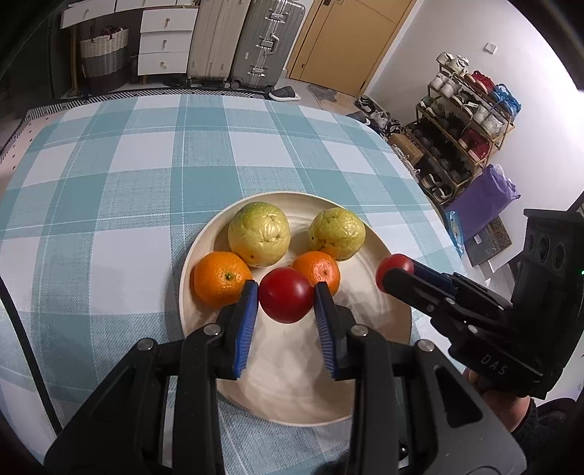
distance the spot at pixel 456,186 to the worktop at 109,182 (centimeters)	167.2
Euclidean the cream plate at 277,383–the red tomato at 287,299 (centimeters)	7.6
distance camera to the cream plate at 277,383 (centimeters)	13.3
measured depth of the worktop at 109,182 (centimeters)	17.6
the spot at pixel 270,68 camera distance (centimeters)	123.2
depth to the spot at pixel 293,70 (centimeters)	172.2
the red tomato at 287,299 camera depth (centimeters)	11.4
d(the spot at pixel 217,256, the spot at pixel 174,216) (centimeters)	7.7
